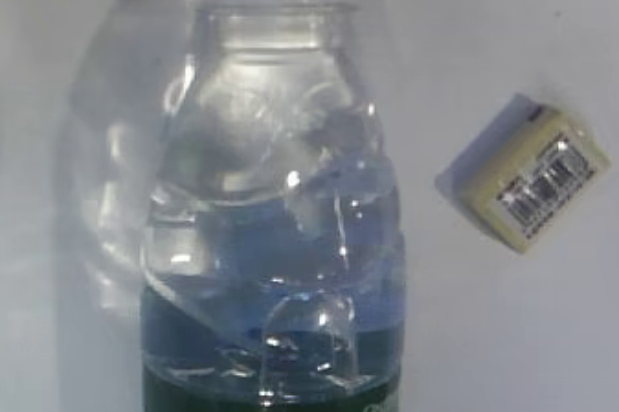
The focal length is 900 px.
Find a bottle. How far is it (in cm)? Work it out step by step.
Location: (269, 401)
Endpoints: (140, 310), (402, 318)
Size in the image = √((402 − 140)² + (318 − 310)²) = 262 px
Real size ≈ 5.7 cm
Depth = focal length × real size / size in the image = 900 × 5.7 / 262 = 19.6 cm
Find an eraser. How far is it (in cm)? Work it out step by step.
Location: (526, 173)
Endpoints: (487, 224), (584, 125)
Size in the image = √((584 − 487)² + (224 − 125)²) = 139 px
Real size ≈ 3.3 cm
Depth = focal length × real size / size in the image = 900 × 3.3 / 139 = 21.4 cm
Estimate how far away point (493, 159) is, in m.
0.232
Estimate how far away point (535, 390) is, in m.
0.258
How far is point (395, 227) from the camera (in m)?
0.237
